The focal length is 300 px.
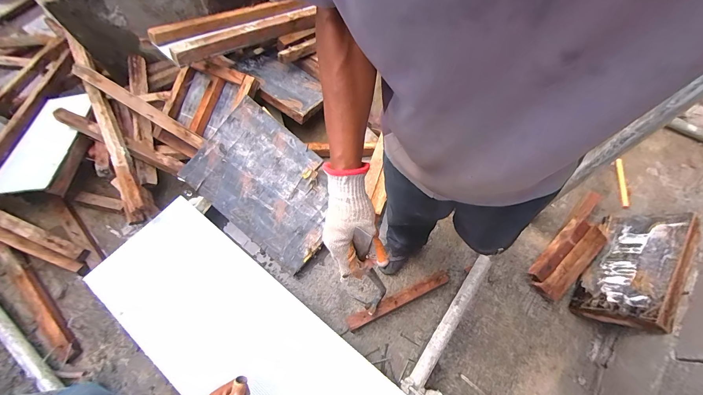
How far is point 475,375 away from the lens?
1.001 metres

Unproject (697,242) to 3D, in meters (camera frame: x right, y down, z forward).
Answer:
(1.055, 0.137, 0.922)

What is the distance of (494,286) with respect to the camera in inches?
44.47

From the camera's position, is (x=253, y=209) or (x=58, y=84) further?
(x=58, y=84)

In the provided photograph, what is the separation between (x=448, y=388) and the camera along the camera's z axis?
38.75 inches

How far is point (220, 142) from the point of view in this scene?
3.786 ft

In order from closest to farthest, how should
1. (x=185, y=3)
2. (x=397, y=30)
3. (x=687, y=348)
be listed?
(x=397, y=30) → (x=687, y=348) → (x=185, y=3)

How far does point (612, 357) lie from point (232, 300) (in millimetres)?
1289

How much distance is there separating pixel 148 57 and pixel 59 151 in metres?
0.632

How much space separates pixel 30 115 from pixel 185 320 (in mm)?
1140

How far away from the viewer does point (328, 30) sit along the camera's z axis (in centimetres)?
34.0

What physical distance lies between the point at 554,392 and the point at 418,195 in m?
0.879

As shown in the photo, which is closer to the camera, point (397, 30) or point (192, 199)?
point (397, 30)

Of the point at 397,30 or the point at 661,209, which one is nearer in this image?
the point at 397,30

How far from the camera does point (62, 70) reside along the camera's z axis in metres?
1.514

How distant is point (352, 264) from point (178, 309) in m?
0.920

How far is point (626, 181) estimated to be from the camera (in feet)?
4.189

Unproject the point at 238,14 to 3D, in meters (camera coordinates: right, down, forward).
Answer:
(-0.493, -0.800, 1.320)

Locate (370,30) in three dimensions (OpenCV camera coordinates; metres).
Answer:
(0.017, -0.145, 0.264)

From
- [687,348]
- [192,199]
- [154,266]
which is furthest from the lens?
[192,199]

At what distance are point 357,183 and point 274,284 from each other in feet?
3.044

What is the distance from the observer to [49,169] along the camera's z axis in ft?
4.735

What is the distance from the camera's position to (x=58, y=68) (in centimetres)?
149.6
